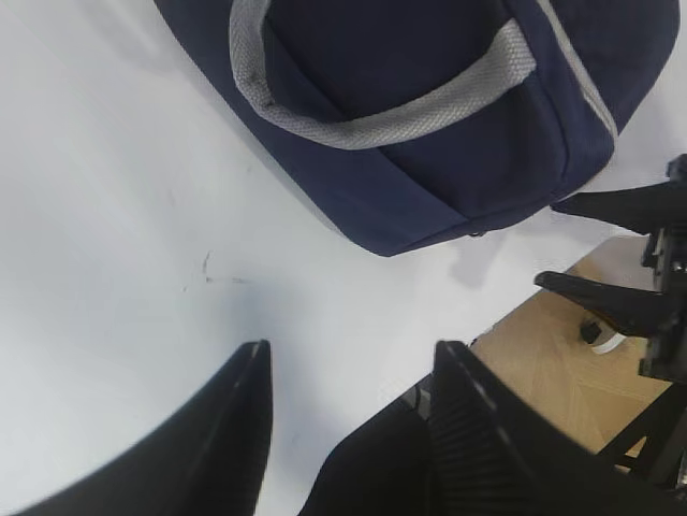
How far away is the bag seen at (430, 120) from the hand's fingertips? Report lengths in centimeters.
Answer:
Approximately 13.5 centimeters.
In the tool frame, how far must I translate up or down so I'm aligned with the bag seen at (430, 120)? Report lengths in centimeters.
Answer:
4.0 centimeters up.
